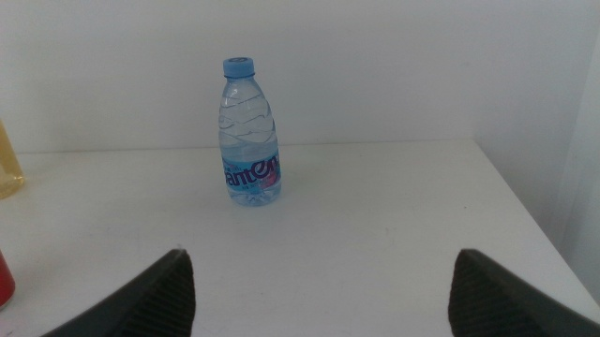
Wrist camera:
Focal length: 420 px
<question>What's the length of the vector from the surface at [49, 135] to the surface at [124, 47]?
(a) 16 inches
(b) 8 inches</question>
<answer>b</answer>
<question>camera to the surface at [39, 285] distance pls
(a) 9 inches
(b) 5 inches
(c) 15 inches
(d) 3 inches</question>
<answer>c</answer>
<question>Checking: how far is the surface at [49, 135] from my camera right now?
(a) 46 inches
(b) 27 inches
(c) 16 inches</question>
<answer>b</answer>
<question>How far is the surface at [519, 227] from me, looking through this camera?
(a) 35 inches
(b) 8 inches
(c) 4 inches
(d) 17 inches</question>
<answer>d</answer>
<question>I'm wondering how far the surface at [550, 51] is from the surface at [39, 285].
(a) 14 inches
(b) 8 inches
(c) 26 inches</question>
<answer>c</answer>
<question>Is it the case that the surface at [96, 203] is closer to the camera than the surface at [124, 47]?
(a) Yes
(b) No</question>
<answer>a</answer>
<question>Can you tell how far the surface at [222, 124] is from the camera?
(a) 39 inches
(b) 18 inches</question>
<answer>b</answer>
